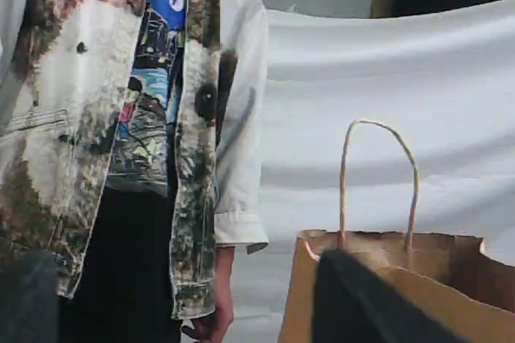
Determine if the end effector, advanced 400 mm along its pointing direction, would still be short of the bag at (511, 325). No
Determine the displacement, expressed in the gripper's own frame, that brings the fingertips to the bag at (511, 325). Right: 16.8 cm, down: 13.5 cm, forward: 17.9 cm
